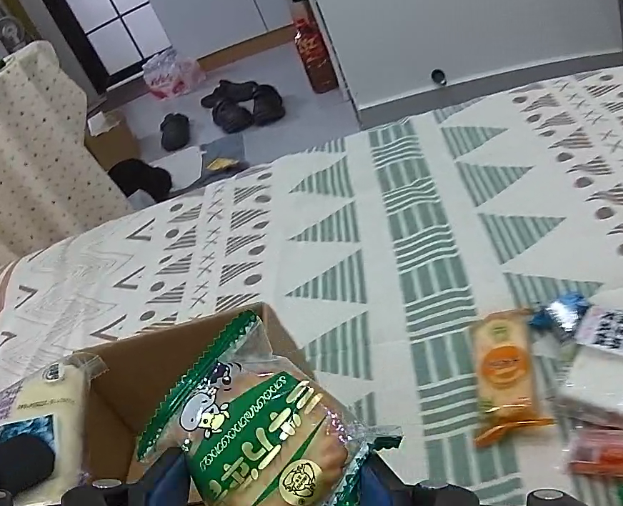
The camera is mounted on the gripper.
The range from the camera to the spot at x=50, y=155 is 33.8 inches.
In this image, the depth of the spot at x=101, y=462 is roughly 12.4 inches.
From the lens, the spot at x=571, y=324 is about 11.9 inches away.
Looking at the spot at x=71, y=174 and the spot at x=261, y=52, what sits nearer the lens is the spot at x=71, y=174.
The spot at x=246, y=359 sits 5.5 inches from the camera.
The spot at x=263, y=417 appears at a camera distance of 4.8 inches.
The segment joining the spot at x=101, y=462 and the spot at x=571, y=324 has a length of 12.5 inches.
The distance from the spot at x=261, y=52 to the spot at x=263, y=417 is 101.5 inches.
